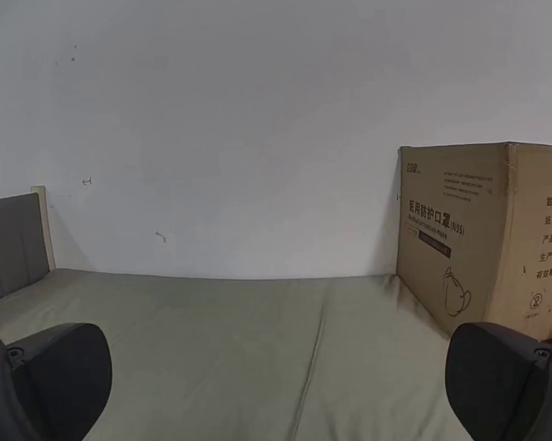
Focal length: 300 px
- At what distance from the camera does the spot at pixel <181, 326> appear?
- It's 79.2 cm away.
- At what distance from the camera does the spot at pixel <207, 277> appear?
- It's 116.1 cm away.
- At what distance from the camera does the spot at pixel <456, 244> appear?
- It's 68.2 cm away.
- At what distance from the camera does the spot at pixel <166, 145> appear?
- It's 105.9 cm away.
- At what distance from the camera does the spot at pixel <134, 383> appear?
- It's 53.7 cm away.
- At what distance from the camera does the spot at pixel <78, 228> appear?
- It's 113.6 cm away.
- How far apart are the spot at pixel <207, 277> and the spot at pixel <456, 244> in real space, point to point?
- 88.9 cm or so.
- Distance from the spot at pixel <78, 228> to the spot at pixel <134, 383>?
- Roughly 87.6 cm in a straight line.
